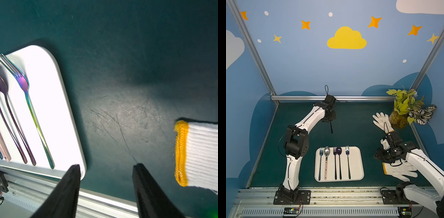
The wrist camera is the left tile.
distance from the iridescent fork seen at [27, 94] to the yellow cuff seen at [181, 154]: 25 cm
deeper object, the yellow cuff seen at [181, 154] vs the iridescent fork seen at [27, 94]: The iridescent fork
farther from viewpoint point [195, 133] vs point [42, 53]: Point [42, 53]
point [20, 54] z distance from camera: 18 cm
closer to viewer point [122, 133] vs point [102, 16]: Point [102, 16]
real distance point [64, 188] to point [42, 53]: 17 cm
